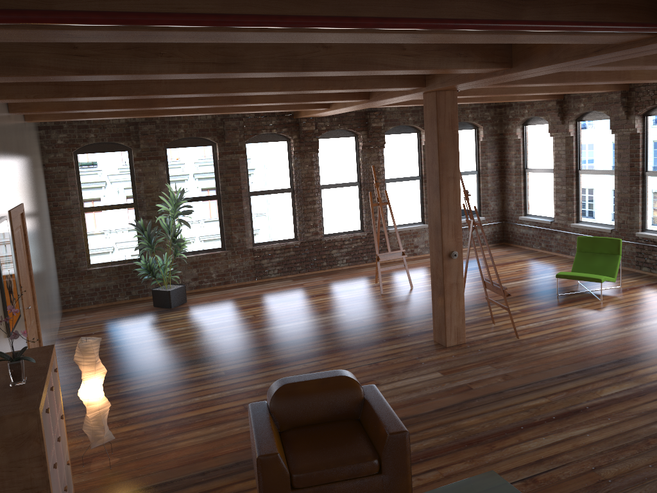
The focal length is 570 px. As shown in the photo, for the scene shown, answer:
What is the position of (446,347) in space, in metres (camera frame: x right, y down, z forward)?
(1.44, 1.56, 6.95)

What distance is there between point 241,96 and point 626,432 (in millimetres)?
5468

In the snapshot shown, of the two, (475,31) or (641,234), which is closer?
(475,31)

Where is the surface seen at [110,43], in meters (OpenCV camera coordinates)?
(-1.49, -1.21, 3.88)

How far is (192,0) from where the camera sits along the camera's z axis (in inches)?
104

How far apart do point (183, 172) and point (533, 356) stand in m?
6.84

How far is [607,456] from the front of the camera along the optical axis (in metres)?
4.45

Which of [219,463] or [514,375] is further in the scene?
[514,375]

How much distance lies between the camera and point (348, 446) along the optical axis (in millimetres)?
4056

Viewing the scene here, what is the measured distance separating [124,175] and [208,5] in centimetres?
803

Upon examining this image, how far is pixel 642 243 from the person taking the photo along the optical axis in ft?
31.9

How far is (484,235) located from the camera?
22.8ft

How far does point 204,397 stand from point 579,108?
8.56 metres

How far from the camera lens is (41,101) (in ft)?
17.2

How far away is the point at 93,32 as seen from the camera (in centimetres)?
256

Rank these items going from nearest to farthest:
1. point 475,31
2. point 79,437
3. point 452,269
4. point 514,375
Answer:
point 475,31 → point 79,437 → point 514,375 → point 452,269

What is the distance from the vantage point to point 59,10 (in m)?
1.89

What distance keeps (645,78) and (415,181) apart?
5.28 metres

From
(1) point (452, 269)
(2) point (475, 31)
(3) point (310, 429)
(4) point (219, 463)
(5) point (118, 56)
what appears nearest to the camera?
(2) point (475, 31)

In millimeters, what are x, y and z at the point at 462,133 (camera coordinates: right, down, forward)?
(2992, -1922, 12651)

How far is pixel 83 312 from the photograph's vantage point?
9.63 meters

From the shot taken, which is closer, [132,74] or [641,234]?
[132,74]

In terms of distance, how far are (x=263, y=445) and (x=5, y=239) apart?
2.99 m
